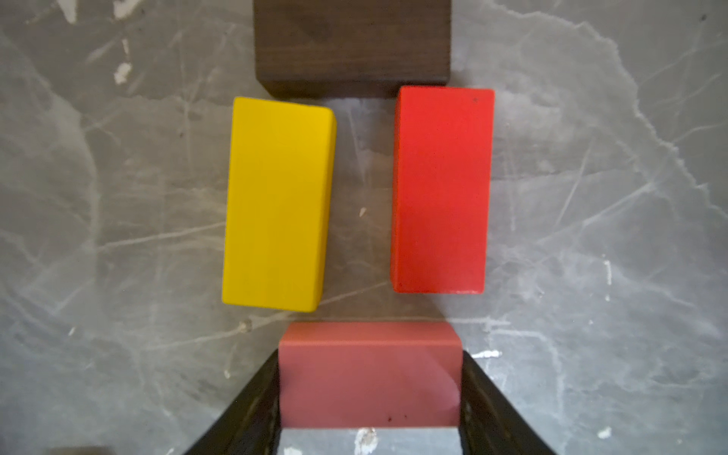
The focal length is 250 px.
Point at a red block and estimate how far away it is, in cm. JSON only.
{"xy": [443, 122], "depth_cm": 7.8}
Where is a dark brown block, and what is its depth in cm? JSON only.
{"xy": [332, 48], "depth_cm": 7.7}
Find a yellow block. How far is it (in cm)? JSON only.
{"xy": [284, 135], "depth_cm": 7.7}
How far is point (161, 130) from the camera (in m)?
0.090
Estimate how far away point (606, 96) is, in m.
0.093
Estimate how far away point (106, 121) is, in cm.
9.0
